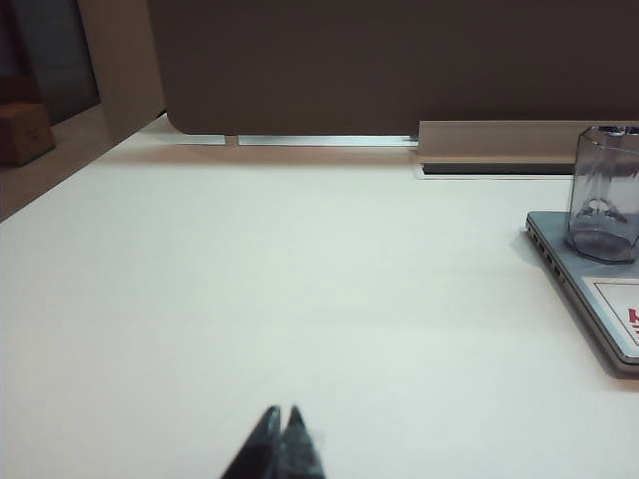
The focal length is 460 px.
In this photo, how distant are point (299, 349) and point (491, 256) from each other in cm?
22.8

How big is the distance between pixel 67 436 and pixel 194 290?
0.157 metres

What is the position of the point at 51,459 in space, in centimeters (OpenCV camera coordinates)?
(-15.6, 12.8, 26.9)

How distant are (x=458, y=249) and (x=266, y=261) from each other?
0.197 meters

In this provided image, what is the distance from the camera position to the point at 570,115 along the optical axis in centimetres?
71.9

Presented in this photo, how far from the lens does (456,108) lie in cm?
72.8

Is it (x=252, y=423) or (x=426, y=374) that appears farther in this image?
(x=426, y=374)

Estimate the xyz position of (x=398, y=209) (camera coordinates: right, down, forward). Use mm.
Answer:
(97, -36, 557)

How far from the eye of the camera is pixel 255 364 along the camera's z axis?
1.088ft

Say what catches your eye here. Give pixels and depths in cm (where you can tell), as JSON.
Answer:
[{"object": "water cup", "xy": [604, 194]}, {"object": "cardboard box", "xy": [23, 134], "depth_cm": 265.4}]

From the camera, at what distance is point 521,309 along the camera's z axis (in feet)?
1.244

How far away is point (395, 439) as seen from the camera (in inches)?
10.77

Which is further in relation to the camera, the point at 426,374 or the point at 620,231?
the point at 620,231

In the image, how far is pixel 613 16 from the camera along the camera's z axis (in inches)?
25.14

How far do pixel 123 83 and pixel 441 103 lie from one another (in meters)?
1.733

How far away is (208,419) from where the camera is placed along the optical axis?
0.291m

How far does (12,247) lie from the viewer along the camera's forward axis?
495mm

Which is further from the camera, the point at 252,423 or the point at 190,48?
the point at 190,48
